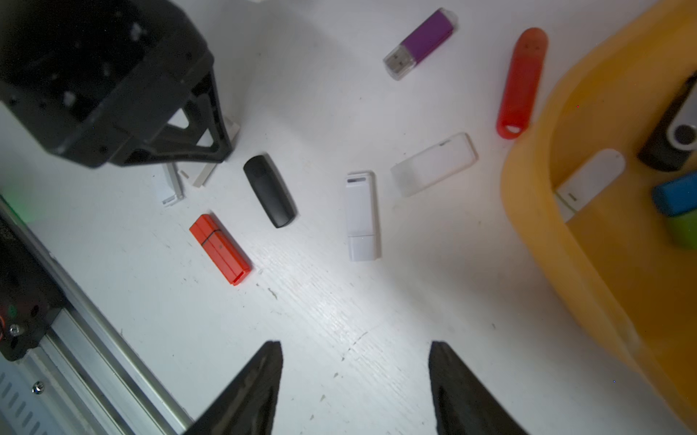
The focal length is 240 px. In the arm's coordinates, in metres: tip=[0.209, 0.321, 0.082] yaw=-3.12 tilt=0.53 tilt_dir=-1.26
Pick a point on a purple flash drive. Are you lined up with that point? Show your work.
Purple flash drive: at (436, 29)
Going straight down, the gripper lands at: (366, 300)
Offset right in the picture ≈ 0.046 m
Offset up in the picture ≈ 0.167 m
Picture right, in the arm's axes = (cos(yaw), sin(yaw)) = (cos(-3.12), sin(-3.12)) = (-1.000, -0.022)
Picture up, in the arm's axes = (-sin(yaw), cos(yaw)) = (0.022, -1.000)
Move = offset right * picture right + offset up * picture up = 0.046 * (-1.000, -0.022) + 0.167 * (0.022, -1.000) = (-0.042, -0.168) m
Goal = tip + move = (0.209, 0.321) + (-0.042, -0.168) = (0.167, 0.153) m
Distance to move = sqrt((-0.042)^2 + (-0.168)^2) = 0.173 m
Lined up (within 0.02 m)? 0.173 >= 0.02, so no
